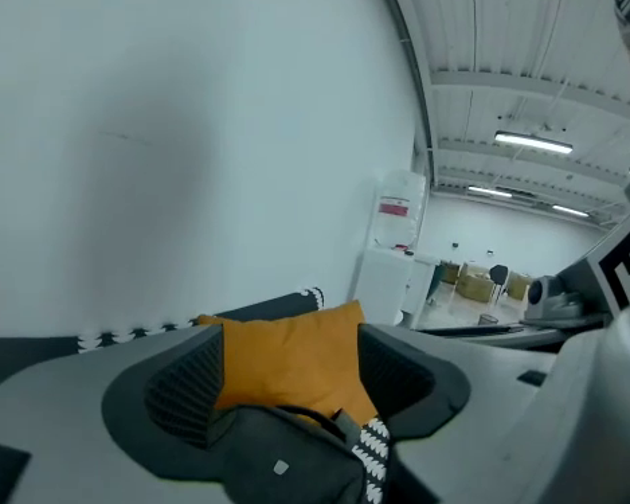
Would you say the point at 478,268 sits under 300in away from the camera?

Yes

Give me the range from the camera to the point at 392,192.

1128mm

